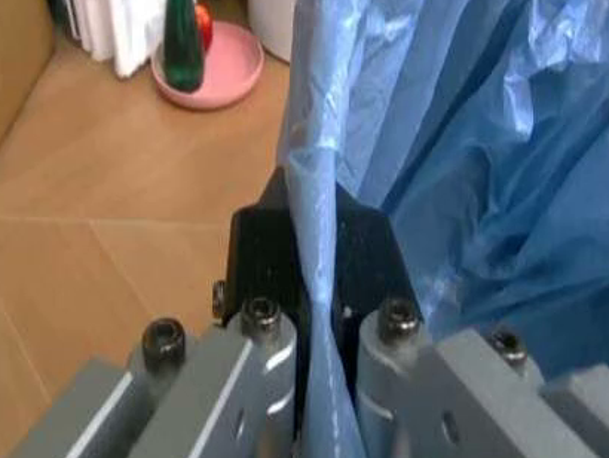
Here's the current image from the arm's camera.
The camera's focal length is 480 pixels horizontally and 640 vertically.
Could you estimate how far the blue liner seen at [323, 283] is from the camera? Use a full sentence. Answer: From the lens, the blue liner seen at [323, 283] is about 10.0 cm away.
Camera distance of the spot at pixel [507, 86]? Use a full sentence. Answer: The spot at pixel [507, 86] appears at a camera distance of 18.7 cm.
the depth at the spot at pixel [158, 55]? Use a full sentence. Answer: The range from the camera to the spot at pixel [158, 55] is 87.0 cm.
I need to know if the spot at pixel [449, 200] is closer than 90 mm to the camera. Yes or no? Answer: No.
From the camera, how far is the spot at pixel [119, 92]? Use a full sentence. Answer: Relative to the camera, the spot at pixel [119, 92] sits at a depth of 84.5 cm.
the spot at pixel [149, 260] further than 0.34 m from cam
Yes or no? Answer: Yes.
